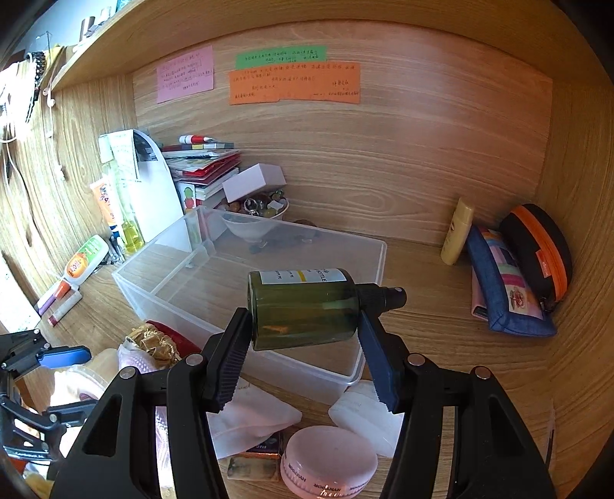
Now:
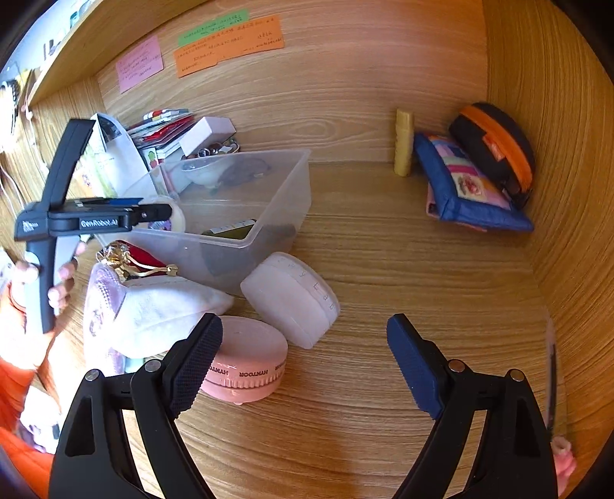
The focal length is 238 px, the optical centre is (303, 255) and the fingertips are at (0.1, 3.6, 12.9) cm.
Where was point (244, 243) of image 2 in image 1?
[350, 380]
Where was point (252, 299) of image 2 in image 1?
[340, 422]
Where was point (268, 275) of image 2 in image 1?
[365, 406]
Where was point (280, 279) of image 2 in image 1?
[379, 412]
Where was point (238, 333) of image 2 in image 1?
[337, 450]
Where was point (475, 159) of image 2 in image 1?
[524, 269]
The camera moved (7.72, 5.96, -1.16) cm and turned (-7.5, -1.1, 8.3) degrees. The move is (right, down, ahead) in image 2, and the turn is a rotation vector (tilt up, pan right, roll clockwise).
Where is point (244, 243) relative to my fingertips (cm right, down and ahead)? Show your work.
Same point in image 1: (350, 380)
Lens distortion: large, but it mostly cancels out here
Corrected for the turn = (350, 380) rotated by (7.5, 1.1, -8.3) degrees = (367, 335)
Shift in x = 367 - 244 = 123 px
Pixels from centre = 367 - 303 = 64 px
Depth = (focal length * move right - pixels from centre * move ahead) / shift = (238 * 7.72 - 64 * (-1.16)) / 123 = (1837.36 - (-74.24)) / 123 = 1911.6 / 123 = 15.5 cm
Right of the camera = (x - centre x) * depth / focal length = (244 - 303) * 15.5 / 238 = -3.8 cm
Down from the camera = (y - centre y) * depth / focal length = (243 - 255) * 15.5 / 238 = -0.8 cm
Offset = (right, down, depth) - fingertips = (-3.8, -0.8, 15.5) - (0.1, 3.6, 12.9) = (-3.9, -4.4, 2.6) cm
If I closed now, would that point be between the fingertips? no
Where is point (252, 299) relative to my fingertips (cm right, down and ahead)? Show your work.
Same point in image 1: (340, 422)
Lens distortion: too large to triangulate
Depth by eye: about 14.8 cm
Right of the camera = (x - centre x) * depth / focal length = (252 - 303) * 14.8 / 238 = -3.2 cm
Down from the camera = (y - centre y) * depth / focal length = (299 - 255) * 14.8 / 238 = 2.7 cm
Offset = (right, down, depth) - fingertips = (-3.2, 2.7, 14.8) - (0.1, 3.6, 12.9) = (-3.3, -0.9, 1.9) cm
If I closed now, would that point be between the fingertips? no
